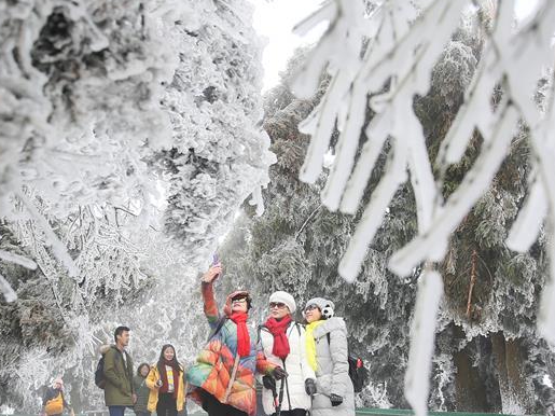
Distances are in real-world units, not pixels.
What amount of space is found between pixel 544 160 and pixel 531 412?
11.9 meters

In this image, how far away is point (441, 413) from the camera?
9763mm

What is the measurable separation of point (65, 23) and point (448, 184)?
26.1 feet

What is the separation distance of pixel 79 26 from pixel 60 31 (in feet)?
0.22

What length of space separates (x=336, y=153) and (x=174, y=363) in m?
10.2

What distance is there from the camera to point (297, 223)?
11.9 m

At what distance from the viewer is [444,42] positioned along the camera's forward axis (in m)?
1.30

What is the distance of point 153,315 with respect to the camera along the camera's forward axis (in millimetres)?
32637

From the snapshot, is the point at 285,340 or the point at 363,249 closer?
the point at 363,249

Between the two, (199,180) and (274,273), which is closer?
(199,180)

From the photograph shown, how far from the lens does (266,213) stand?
12.1 m

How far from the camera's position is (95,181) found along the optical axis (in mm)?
2597

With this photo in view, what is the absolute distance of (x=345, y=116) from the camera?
1518mm

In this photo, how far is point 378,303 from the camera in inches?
462

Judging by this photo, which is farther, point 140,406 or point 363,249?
point 140,406

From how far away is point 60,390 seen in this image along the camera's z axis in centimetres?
2117

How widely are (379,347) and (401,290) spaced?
131 cm

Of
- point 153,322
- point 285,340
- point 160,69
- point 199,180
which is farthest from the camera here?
point 153,322

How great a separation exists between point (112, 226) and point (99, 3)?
11.2ft

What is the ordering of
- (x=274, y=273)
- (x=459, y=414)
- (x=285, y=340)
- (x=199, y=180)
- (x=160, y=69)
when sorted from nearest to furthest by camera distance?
(x=160, y=69)
(x=199, y=180)
(x=285, y=340)
(x=459, y=414)
(x=274, y=273)

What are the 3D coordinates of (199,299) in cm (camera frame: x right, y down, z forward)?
(-208, 244, 1709)

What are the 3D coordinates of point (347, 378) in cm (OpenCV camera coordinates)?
(67, 166, 625)

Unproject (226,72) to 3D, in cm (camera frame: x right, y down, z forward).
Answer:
(-26, -67, 325)
